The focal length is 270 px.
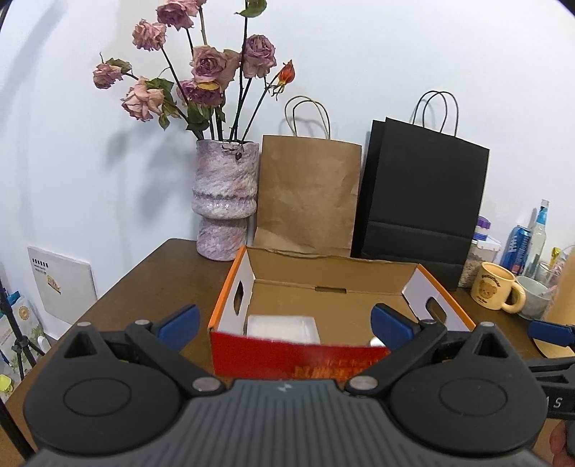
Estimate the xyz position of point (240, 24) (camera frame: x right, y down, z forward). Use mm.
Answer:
(-105, -498, 466)

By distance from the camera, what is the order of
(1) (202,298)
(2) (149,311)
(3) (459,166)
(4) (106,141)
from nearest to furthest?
(2) (149,311)
(1) (202,298)
(3) (459,166)
(4) (106,141)

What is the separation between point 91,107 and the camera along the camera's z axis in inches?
21.43

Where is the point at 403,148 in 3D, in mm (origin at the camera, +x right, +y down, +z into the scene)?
(220, -170, 448)

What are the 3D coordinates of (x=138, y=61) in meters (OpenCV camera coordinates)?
(-0.381, -0.459, 0.502)

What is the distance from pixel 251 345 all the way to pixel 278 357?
31mm

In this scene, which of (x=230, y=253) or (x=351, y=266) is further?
(x=230, y=253)

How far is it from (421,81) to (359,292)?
0.499 meters

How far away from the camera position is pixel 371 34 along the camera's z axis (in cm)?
45.6

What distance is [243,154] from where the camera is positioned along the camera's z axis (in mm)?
473

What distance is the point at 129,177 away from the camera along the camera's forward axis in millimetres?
611

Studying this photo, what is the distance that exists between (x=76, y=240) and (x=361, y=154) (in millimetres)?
884

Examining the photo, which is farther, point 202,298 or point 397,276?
point 397,276

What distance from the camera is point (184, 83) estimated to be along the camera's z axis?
0.343 meters

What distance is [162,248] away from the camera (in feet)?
1.846

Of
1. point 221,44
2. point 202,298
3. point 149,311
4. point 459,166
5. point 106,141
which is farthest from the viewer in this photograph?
point 106,141

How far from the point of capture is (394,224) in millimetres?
492

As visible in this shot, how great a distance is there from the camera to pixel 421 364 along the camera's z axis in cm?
7.1

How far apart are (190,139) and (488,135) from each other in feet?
2.462

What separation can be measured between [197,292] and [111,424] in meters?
0.408

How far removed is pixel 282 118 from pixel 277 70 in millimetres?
114

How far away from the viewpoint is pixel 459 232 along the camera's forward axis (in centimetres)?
48.1

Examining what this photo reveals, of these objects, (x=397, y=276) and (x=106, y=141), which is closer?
(x=397, y=276)
